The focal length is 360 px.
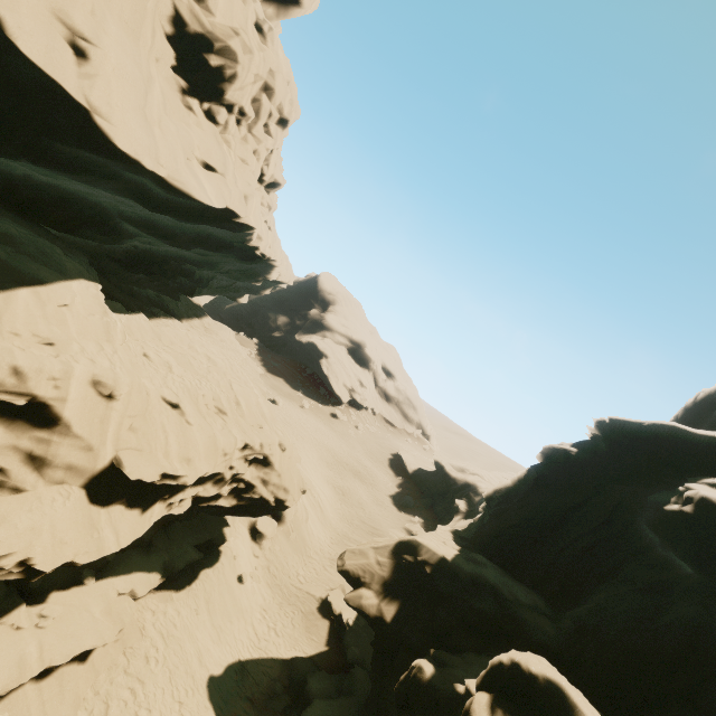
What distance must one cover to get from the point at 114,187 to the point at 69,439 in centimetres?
683

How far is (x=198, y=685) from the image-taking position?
12.6 metres

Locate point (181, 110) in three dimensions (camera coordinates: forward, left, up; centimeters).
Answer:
(1159, 571, 803)

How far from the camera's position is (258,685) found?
14.4 metres

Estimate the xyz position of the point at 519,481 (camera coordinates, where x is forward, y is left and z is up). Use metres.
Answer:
(21.28, -9.61, -7.35)

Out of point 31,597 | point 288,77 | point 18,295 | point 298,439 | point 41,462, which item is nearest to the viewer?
point 41,462

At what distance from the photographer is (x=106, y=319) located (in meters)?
12.5

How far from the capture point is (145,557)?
14422 mm

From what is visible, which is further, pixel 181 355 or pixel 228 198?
pixel 181 355

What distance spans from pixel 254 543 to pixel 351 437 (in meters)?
30.4

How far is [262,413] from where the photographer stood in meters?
18.5

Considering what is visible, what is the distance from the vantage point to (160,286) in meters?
25.5

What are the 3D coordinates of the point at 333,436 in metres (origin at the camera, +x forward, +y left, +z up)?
(47.19, 3.17, -10.40)

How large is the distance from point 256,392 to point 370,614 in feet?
38.1

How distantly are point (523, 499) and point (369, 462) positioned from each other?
28.6 meters

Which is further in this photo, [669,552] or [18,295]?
[669,552]

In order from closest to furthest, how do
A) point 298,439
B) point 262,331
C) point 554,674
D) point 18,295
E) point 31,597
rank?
point 554,674, point 18,295, point 31,597, point 298,439, point 262,331

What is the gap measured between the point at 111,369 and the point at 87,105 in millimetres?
6868

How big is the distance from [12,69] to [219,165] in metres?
5.41

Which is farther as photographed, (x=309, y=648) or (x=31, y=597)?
(x=309, y=648)

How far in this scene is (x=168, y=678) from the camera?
471 inches

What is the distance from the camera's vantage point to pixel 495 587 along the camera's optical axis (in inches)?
588

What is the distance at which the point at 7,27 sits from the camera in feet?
19.5
